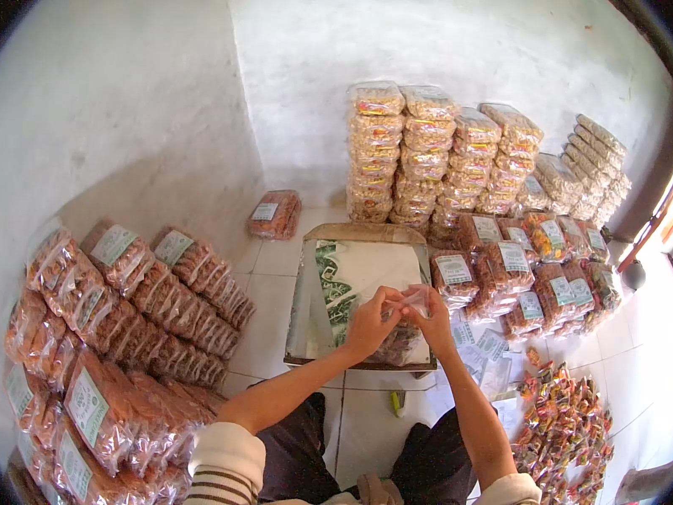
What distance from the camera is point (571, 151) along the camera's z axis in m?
0.706

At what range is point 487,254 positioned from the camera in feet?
2.219

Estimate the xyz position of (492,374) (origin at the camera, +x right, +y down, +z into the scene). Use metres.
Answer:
(0.525, 0.403, 0.679)

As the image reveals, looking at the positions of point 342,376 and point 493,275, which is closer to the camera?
point 493,275

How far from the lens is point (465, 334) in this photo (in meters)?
0.783

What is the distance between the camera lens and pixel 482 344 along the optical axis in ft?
2.461

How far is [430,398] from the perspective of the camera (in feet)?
2.158

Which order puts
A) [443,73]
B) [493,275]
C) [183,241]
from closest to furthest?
[183,241] → [493,275] → [443,73]

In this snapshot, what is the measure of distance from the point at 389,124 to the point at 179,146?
2.009 feet

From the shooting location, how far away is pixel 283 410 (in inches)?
11.77

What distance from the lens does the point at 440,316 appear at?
396 millimetres

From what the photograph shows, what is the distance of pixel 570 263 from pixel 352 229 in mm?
843

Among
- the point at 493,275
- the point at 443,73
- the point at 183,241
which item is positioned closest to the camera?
the point at 183,241

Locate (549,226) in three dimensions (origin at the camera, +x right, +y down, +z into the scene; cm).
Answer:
(77.9, -10.5, 70.2)

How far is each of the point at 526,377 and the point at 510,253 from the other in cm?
44.4

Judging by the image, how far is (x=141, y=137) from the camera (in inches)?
18.57

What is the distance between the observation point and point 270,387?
309 millimetres

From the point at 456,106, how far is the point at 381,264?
529mm

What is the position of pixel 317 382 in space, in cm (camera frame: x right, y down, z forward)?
(-2.8, 19.3, 35.1)

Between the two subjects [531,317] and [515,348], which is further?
[515,348]

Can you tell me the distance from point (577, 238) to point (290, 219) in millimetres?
1224

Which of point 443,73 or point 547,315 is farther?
point 443,73

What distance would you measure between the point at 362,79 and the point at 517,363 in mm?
1149
